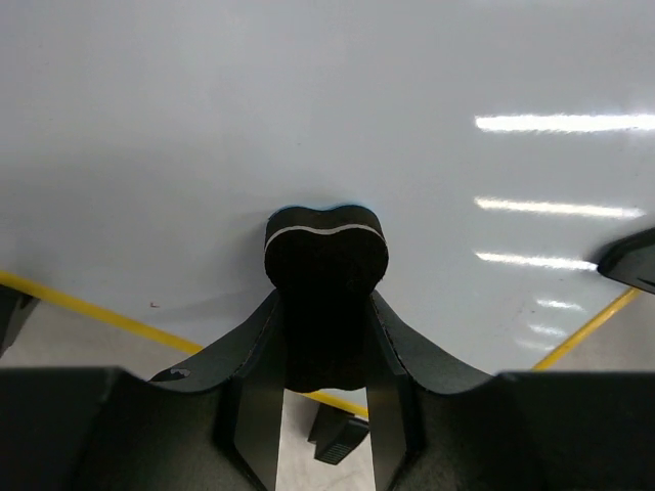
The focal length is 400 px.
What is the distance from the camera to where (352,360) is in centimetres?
14.6

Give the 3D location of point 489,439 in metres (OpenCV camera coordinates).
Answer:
(0.015, 0.018, 0.038)

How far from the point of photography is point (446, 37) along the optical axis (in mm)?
117

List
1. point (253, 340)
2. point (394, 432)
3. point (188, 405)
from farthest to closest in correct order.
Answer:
point (253, 340)
point (394, 432)
point (188, 405)

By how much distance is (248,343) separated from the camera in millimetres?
94

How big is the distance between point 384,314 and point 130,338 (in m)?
0.122

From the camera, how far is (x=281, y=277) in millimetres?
130

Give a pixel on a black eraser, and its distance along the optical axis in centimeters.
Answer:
[325,251], 13.0 centimeters

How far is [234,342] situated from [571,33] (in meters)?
0.131

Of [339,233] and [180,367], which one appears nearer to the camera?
[180,367]

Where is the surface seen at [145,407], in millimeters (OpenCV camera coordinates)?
(-18, 16, 40)

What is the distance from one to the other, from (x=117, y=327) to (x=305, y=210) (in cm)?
10.3

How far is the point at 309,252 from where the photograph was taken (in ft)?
0.424

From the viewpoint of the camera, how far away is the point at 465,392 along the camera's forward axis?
43mm

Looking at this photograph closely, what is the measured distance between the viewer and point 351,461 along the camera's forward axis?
0.716ft

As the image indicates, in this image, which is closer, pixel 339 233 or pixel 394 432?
pixel 394 432

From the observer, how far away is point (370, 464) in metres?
0.224

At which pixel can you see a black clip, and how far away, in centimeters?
(339, 438), 19.0 centimeters
